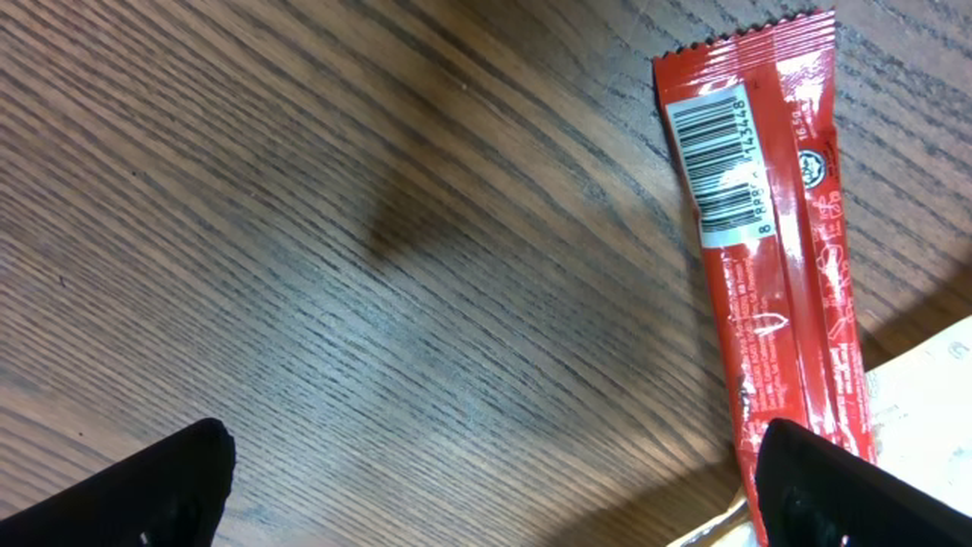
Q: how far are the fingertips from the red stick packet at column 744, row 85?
My estimate: 9.1 cm.

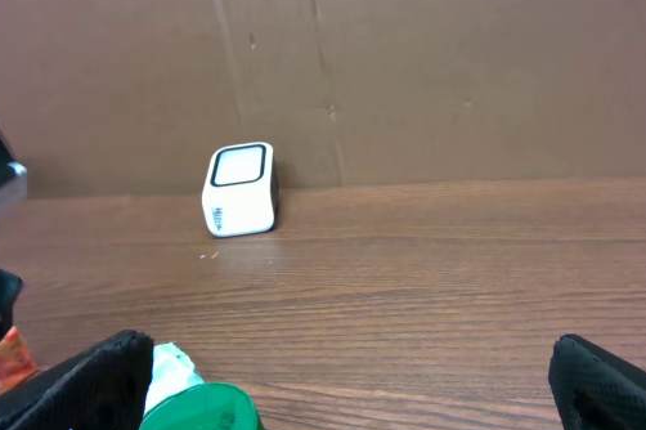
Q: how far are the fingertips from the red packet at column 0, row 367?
My estimate: 40.0 cm.

